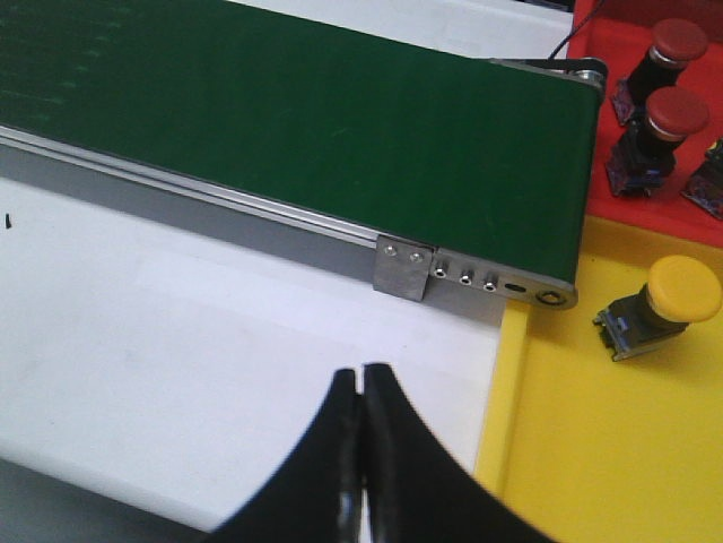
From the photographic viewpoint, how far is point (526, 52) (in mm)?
486

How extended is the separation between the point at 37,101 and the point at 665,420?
17.01 inches

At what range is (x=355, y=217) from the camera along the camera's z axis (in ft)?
1.042

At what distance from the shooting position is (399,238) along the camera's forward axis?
31.4cm

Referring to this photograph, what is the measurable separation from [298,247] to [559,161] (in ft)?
0.585

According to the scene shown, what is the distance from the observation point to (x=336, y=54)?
1.239 feet

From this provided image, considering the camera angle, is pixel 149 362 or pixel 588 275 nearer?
pixel 149 362

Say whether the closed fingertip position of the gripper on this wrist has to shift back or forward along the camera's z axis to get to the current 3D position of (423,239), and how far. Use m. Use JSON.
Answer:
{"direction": "forward", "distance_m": 0.196}

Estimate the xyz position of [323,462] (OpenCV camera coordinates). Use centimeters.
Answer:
(-0.5, 2.8, 7.8)

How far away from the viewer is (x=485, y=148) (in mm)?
344

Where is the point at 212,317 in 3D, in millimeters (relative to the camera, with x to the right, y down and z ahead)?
(-94, 38, 363)

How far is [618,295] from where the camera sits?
1.229ft

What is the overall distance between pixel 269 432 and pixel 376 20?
36.6cm

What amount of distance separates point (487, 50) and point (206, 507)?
41.3 centimetres

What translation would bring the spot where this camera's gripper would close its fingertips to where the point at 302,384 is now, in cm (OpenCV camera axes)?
(-3.7, 4.6, 22.7)

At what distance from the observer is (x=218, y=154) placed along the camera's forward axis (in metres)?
0.336

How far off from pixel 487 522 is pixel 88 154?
338mm

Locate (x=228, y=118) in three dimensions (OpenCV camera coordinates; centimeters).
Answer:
(-8.1, -8.8, 35.0)

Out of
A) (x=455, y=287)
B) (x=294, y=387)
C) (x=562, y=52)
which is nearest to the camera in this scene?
(x=294, y=387)

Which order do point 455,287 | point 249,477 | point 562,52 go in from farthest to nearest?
point 562,52, point 455,287, point 249,477

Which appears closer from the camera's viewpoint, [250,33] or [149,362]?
[149,362]

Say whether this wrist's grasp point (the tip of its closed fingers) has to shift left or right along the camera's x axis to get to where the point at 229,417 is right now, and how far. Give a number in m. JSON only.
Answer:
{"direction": "left", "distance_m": 0.079}

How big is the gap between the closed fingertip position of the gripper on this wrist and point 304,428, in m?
0.229

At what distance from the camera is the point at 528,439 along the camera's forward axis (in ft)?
1.076

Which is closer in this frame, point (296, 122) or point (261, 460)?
point (261, 460)

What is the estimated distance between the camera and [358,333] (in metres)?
0.360

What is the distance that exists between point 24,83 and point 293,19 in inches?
7.10
